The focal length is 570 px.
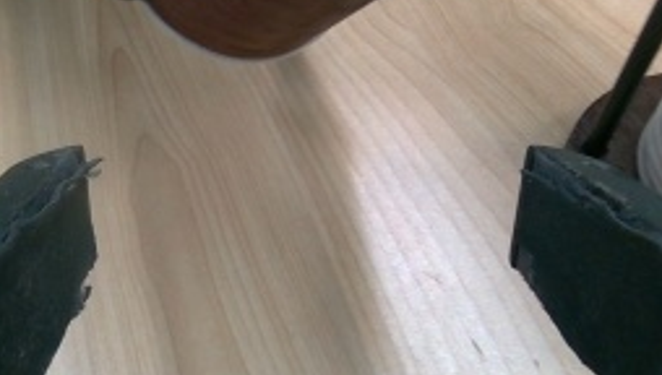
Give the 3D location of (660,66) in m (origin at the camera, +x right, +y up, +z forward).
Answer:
(0.135, 0.051, 0.249)

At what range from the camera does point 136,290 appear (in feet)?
0.651

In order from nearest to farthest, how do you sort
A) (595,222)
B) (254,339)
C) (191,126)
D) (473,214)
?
(595,222) < (254,339) < (473,214) < (191,126)

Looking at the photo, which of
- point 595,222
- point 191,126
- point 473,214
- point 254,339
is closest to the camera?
point 595,222

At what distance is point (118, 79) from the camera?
0.253 metres

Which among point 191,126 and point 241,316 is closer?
point 241,316

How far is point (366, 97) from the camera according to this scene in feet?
0.800

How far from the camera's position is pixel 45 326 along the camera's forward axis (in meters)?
0.074

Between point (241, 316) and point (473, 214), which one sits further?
point (473, 214)

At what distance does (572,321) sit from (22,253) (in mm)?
77

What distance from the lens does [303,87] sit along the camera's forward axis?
24.8 centimetres

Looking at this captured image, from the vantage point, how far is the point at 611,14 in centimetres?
26.6

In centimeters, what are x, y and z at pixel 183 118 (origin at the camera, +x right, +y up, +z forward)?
(-6.4, 3.0, 24.0)

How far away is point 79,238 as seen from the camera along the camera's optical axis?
0.083 meters

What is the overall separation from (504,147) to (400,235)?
0.057 metres

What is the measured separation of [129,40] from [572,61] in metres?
0.203

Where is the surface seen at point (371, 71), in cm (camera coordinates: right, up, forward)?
(1.7, 5.1, 25.2)

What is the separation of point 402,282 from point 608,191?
0.122 metres

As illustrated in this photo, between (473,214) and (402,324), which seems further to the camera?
(473,214)

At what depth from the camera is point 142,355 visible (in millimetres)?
186

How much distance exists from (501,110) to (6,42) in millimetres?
242

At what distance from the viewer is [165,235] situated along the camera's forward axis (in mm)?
210
